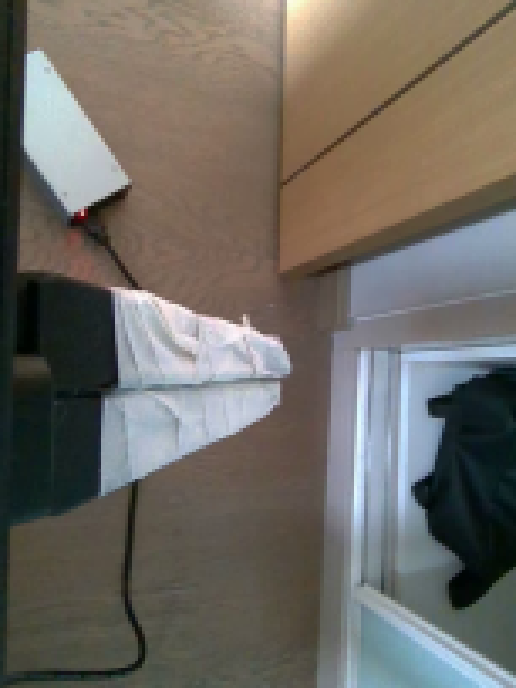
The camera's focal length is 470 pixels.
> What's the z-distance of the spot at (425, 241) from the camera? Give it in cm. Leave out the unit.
64.5
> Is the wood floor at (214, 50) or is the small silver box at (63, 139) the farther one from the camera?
wood floor
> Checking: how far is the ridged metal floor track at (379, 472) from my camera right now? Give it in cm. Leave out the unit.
81.8
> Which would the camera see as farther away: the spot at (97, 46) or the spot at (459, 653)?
spot at (97, 46)
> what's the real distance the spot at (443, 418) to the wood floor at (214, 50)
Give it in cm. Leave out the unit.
75.7
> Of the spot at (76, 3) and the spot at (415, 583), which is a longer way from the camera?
spot at (415, 583)
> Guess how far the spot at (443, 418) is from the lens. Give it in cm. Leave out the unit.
82.0
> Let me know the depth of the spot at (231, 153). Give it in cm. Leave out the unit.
79.5
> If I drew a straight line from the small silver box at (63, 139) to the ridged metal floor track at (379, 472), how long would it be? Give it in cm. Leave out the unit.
72.3
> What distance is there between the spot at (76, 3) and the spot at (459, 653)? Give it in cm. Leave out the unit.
106.8
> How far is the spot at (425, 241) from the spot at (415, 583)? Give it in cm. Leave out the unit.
59.0
